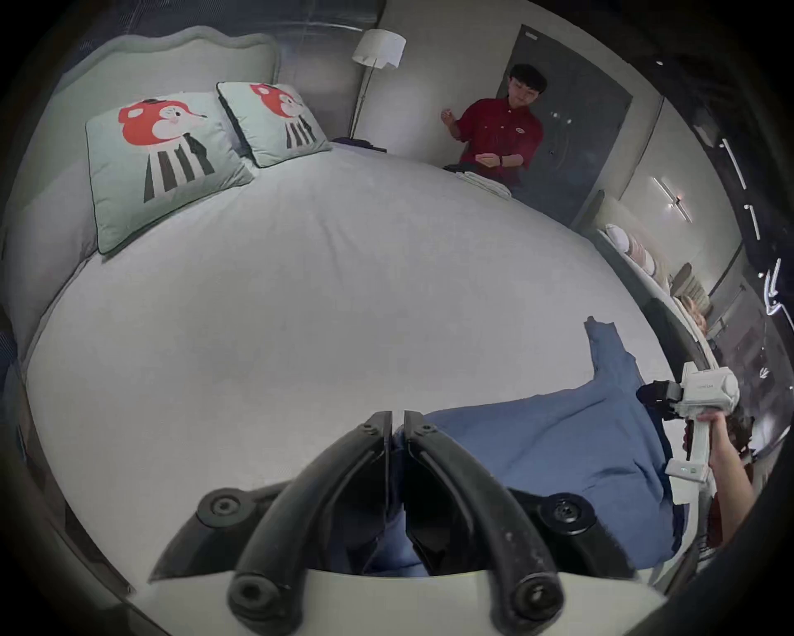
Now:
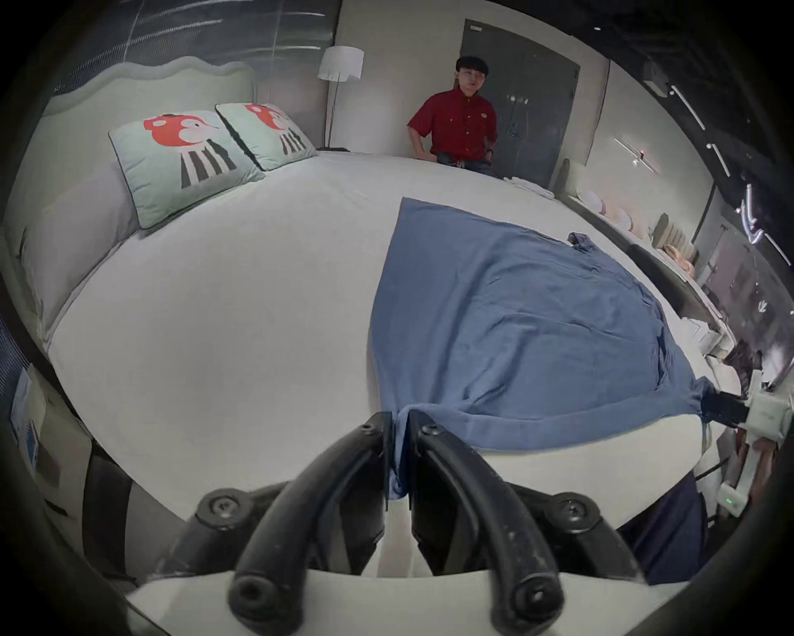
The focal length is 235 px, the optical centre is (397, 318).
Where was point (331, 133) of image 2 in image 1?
[357, 122]
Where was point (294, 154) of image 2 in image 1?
[300, 147]
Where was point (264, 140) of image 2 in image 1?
[265, 129]
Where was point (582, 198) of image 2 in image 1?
[610, 235]
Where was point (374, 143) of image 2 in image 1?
[403, 138]
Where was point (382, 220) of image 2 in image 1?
[362, 306]
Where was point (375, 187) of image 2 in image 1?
[376, 220]
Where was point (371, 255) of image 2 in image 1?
[323, 400]
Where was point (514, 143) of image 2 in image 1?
[550, 163]
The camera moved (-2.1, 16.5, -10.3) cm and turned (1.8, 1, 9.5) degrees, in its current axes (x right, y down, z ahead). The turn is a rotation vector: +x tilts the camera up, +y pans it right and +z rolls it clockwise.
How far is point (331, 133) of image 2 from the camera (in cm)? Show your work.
In image 1: (357, 122)
Lens distortion: too large to triangulate
Estimated depth ≈ 206.4 cm
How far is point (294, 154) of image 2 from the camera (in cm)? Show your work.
In image 1: (300, 147)
Lens distortion: too large to triangulate
Estimated depth ≈ 76.8 cm
